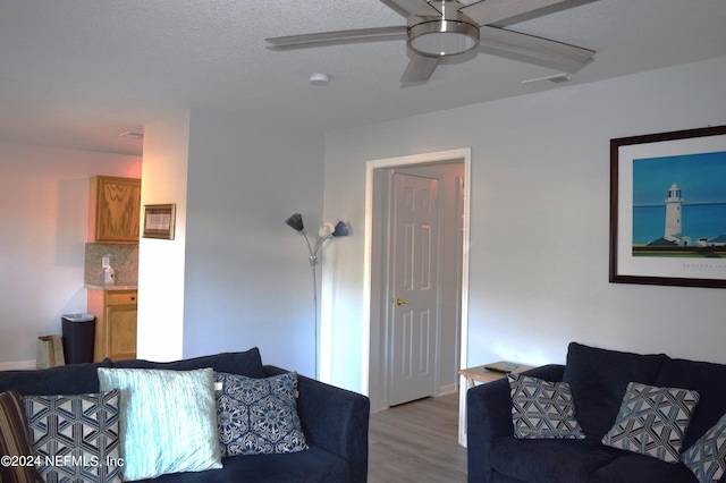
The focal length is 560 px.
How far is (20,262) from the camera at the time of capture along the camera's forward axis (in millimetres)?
6293

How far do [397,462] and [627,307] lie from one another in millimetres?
1814

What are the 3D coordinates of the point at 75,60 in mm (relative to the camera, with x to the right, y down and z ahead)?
(-1727, -1087, 3381)

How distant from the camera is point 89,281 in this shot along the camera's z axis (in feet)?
21.9

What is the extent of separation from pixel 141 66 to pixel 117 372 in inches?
76.1

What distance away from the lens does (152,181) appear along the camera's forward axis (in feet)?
16.7

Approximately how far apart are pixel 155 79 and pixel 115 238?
337 centimetres

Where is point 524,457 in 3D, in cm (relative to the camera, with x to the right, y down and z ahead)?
(81, 109, 283)

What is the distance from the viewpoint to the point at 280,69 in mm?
3477

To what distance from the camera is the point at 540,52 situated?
85.3 inches

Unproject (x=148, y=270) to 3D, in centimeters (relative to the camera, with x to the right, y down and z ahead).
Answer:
(-194, 26, 509)

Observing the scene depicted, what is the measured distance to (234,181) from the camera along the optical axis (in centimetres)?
484

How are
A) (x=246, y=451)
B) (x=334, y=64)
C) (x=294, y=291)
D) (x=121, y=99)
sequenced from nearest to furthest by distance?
(x=246, y=451) < (x=334, y=64) < (x=121, y=99) < (x=294, y=291)

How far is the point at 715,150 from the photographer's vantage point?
3119mm

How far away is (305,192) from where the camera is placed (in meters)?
5.39

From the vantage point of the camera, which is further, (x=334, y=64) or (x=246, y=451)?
(x=334, y=64)

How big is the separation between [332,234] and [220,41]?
2.53m

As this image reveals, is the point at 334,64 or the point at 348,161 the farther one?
the point at 348,161

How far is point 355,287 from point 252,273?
0.94 m

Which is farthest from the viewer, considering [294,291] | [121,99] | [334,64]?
[294,291]

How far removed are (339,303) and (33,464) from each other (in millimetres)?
3420

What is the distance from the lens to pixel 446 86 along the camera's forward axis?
3.77 metres
